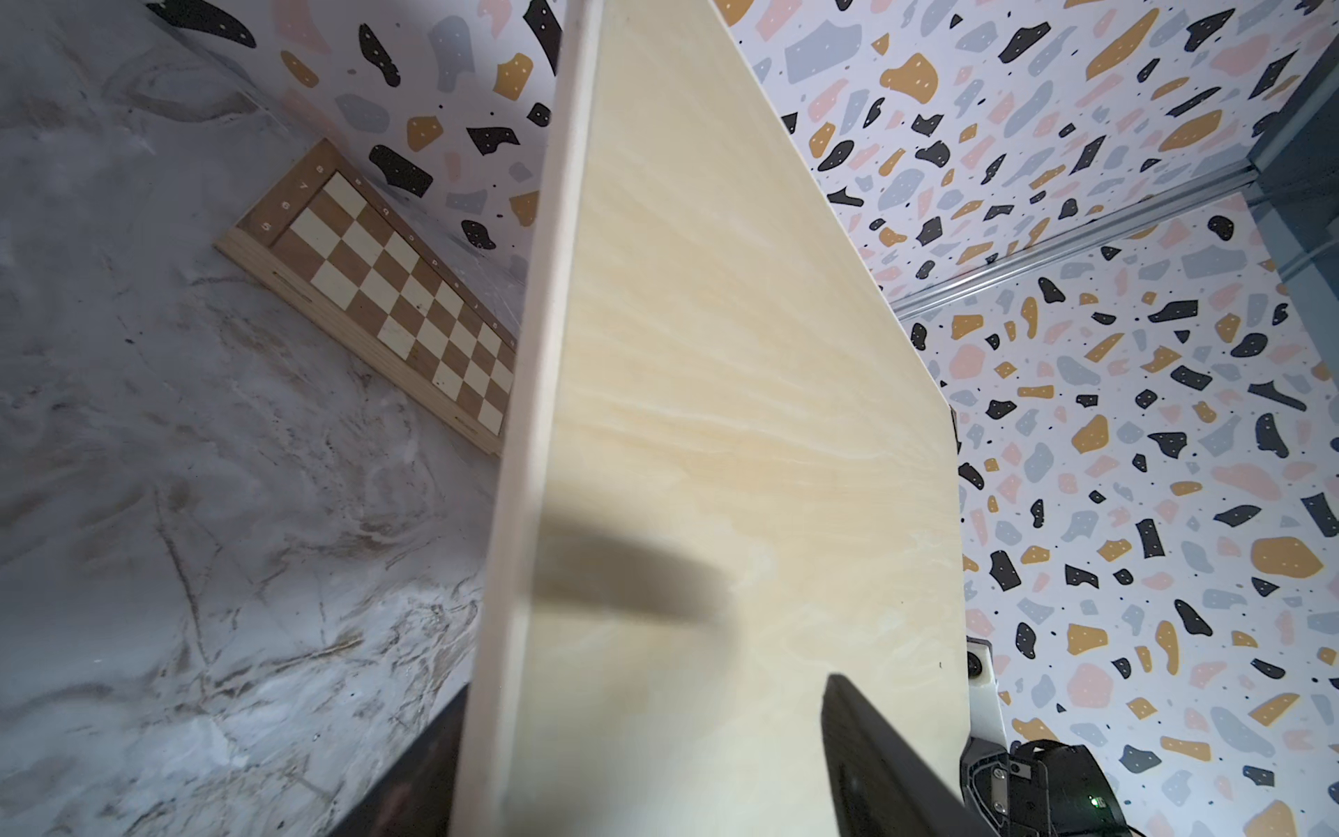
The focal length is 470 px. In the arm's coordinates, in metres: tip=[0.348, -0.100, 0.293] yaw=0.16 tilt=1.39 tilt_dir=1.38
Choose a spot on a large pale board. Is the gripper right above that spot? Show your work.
Large pale board: at (722, 553)
Going straight down, the gripper lands at: (662, 701)
Offset right in the image ≈ 0.007 m
Offset up in the image ≈ 0.030 m
Image right, in the arm's axes = (cos(yaw), sin(yaw)) = (cos(0.16), sin(0.16)) = (0.987, 0.159)
Image up, in the arm's axes = (-sin(yaw), cos(yaw)) = (-0.159, 0.987)
Move = offset right × image right + offset up × image up = 0.007 × (0.987, 0.159) + 0.030 × (-0.159, 0.987) = (0.002, 0.031) m
Goal = tip + move = (0.348, -0.100) + (0.002, 0.031) = (0.350, -0.069) m
Distance to move = √(0.002² + 0.031²) = 0.031 m
Lined up (within 0.02 m)? 0.031 ≥ 0.02, so no
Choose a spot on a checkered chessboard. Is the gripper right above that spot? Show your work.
Checkered chessboard: at (341, 248)
Going straight down, the gripper lands at: (662, 701)
Offset right in the image ≈ -0.049 m
Offset up in the image ≈ 0.296 m
Image right, in the arm's axes = (cos(yaw), sin(yaw)) = (cos(0.16), sin(0.16)) = (0.987, 0.159)
Image up, in the arm's axes = (-sin(yaw), cos(yaw)) = (-0.159, 0.987)
Move = offset right × image right + offset up × image up = -0.049 × (0.987, 0.159) + 0.296 × (-0.159, 0.987) = (-0.095, 0.284) m
Goal = tip + move = (0.348, -0.100) + (-0.095, 0.284) = (0.253, 0.184) m
Distance to move = √((-0.095)² + 0.284²) = 0.299 m
Lined up (within 0.02 m)? 0.299 ≥ 0.02, so no
